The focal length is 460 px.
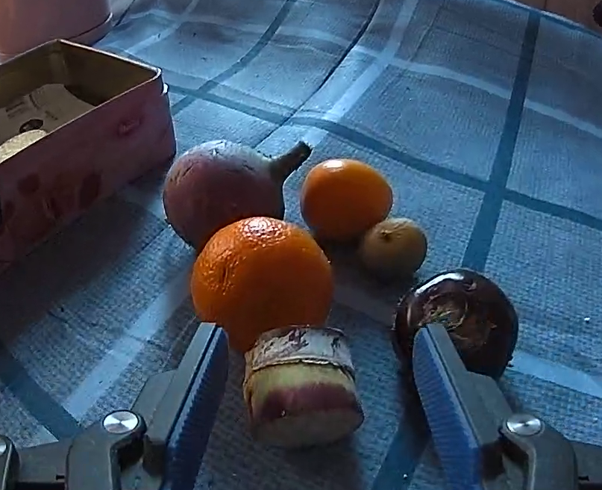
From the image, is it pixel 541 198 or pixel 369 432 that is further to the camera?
pixel 541 198

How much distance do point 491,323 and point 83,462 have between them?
0.12 metres

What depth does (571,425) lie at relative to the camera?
13.4 centimetres

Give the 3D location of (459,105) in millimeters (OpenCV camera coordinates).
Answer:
(107, -93, 285)

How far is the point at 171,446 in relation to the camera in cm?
7.3

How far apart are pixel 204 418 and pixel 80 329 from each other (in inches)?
3.95

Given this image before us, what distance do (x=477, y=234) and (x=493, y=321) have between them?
0.08 m

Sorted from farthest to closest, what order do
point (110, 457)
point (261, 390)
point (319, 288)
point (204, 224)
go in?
1. point (204, 224)
2. point (319, 288)
3. point (261, 390)
4. point (110, 457)

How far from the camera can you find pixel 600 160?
0.25 metres

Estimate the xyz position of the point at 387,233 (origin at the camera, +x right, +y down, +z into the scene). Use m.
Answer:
(0.034, -0.004, 0.176)

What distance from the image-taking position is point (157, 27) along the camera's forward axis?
0.39 metres

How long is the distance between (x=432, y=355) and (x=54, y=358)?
13.8cm

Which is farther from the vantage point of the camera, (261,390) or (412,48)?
(412,48)

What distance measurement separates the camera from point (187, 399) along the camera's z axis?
0.09 meters

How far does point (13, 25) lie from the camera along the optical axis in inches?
13.85

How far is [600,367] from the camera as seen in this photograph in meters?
0.15

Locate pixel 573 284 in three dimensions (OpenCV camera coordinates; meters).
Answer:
(0.123, 0.020, 0.182)

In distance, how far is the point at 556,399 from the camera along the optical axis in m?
0.14

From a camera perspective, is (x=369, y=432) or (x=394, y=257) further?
(x=394, y=257)

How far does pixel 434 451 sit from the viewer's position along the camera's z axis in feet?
0.44

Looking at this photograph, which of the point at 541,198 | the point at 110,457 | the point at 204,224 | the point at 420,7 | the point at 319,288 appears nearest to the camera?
the point at 110,457

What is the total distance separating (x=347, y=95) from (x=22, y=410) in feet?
0.83

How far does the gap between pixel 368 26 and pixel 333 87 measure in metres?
0.09
